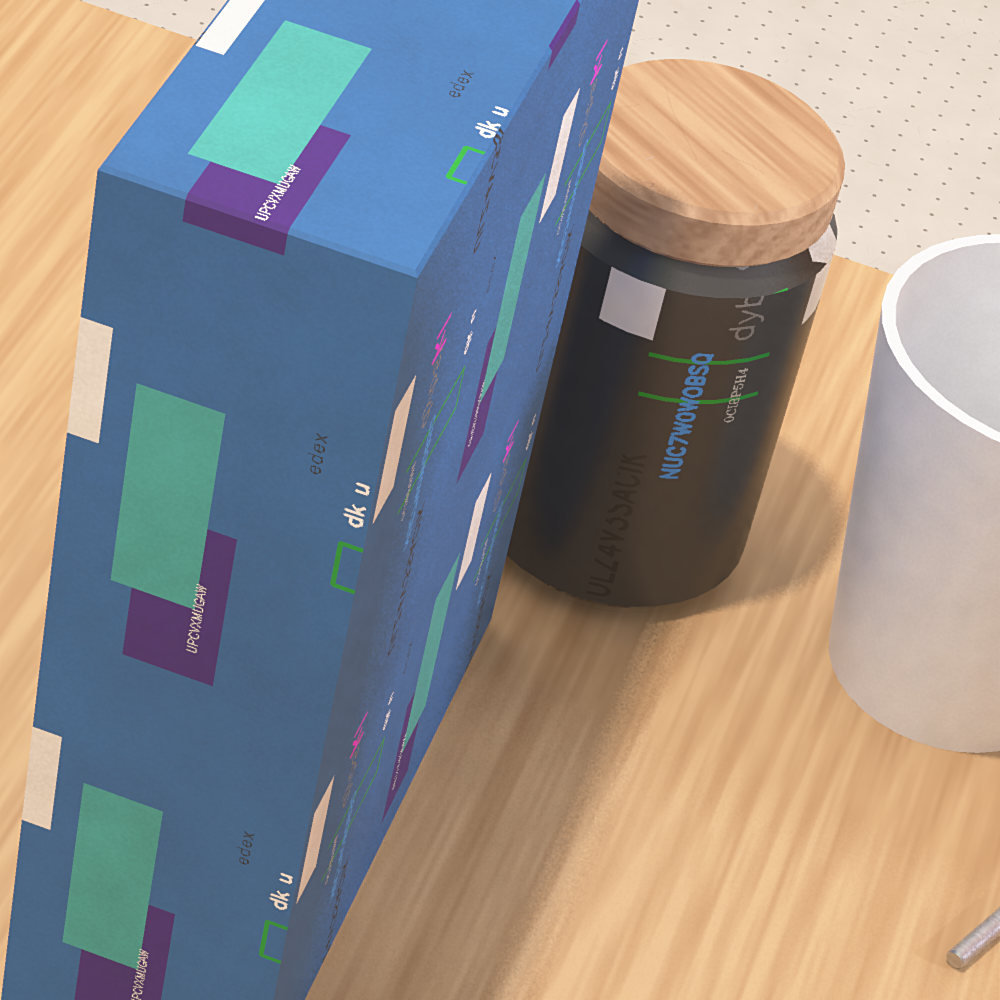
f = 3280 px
What's the camera depth reading for the spot at pixel <40, 9>? Reply in plain English.

The depth at the spot at pixel <40, 9> is 93.4 centimetres.

Depth estimate for the jar at <679, 335>, please. Reply in plain English.

In this image, the depth of the jar at <679, 335> is roughly 72.5 centimetres.

The spot at pixel <82, 218> is how far from the camera? Reply in plain English.

The estimated depth of the spot at pixel <82, 218> from the camera is 86.5 centimetres.

How far back from the lens is the spot at pixel <173, 830>? Reply in plain English.

The depth at the spot at pixel <173, 830> is 61.3 centimetres.

Distance between the spot at pixel <664, 134> and the jar at <679, 335> please
Reply in plain English.

The distance from the spot at pixel <664, 134> to the jar at <679, 335> is 4.5 centimetres.

Depth check: which is nearer the camera, the spot at pixel <664, 134> or the spot at pixel <882, 278>? Reply in plain English.

Between the spot at pixel <664, 134> and the spot at pixel <882, 278>, the one closer to the camera is the spot at pixel <664, 134>.

Tell me the distance between the spot at pixel <409, 666> and the spot at pixel <65, 828>. Reply in plain English.

The segment joining the spot at pixel <409, 666> and the spot at pixel <65, 828> has a length of 8.1 centimetres.

